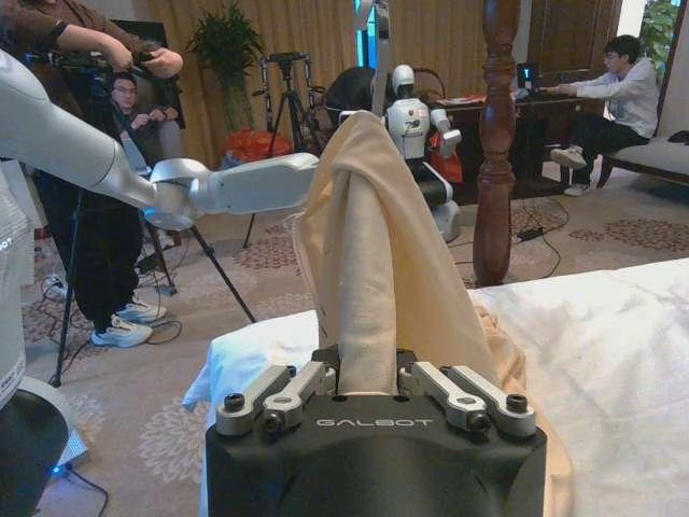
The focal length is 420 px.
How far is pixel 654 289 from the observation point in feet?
2.906

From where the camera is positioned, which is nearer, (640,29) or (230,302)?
(230,302)

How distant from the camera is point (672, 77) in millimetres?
3743

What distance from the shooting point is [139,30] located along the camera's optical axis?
348.5 centimetres

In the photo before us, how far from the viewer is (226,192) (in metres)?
0.690

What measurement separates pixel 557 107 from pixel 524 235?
124.0cm

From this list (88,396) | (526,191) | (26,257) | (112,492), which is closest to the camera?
(26,257)

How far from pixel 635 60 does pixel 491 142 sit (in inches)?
124.61

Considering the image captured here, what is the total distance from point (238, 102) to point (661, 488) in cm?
459.6

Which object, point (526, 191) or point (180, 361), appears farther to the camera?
point (526, 191)

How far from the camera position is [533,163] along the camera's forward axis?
3941 mm

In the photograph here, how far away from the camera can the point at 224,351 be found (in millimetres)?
818

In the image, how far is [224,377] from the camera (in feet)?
2.496

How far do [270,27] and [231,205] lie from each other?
173.24 inches

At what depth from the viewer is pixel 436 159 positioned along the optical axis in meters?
3.131

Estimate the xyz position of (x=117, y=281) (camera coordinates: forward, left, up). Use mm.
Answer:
(1881, 993, -94)

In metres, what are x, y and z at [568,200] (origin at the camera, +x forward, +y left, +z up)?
(3.469, -1.904, 0.497)

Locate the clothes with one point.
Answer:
(370,237)
